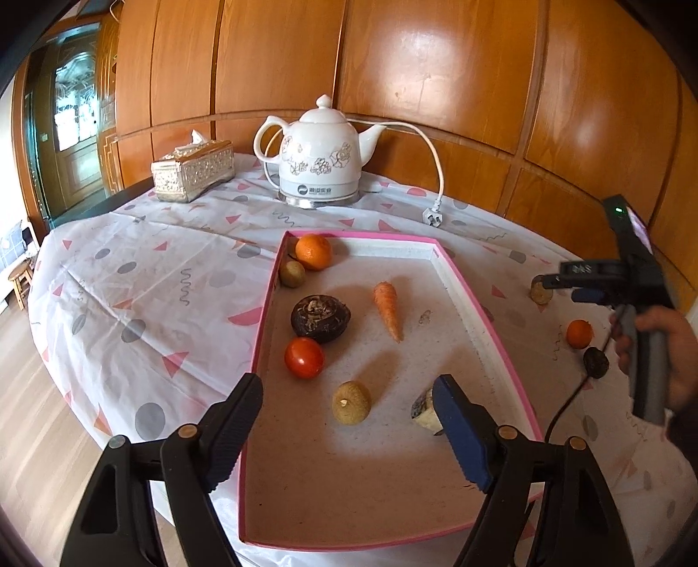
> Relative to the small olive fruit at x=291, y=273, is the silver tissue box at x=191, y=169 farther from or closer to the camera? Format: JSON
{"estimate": "farther"}
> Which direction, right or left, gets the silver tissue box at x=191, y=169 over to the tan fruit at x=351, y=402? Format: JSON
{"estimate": "right"}
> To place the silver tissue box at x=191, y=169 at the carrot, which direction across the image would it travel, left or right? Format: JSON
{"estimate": "right"}
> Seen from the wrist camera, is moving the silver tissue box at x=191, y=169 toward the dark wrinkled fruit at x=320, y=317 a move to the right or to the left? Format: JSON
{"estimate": "right"}
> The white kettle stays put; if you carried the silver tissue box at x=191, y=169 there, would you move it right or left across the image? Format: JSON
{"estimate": "right"}
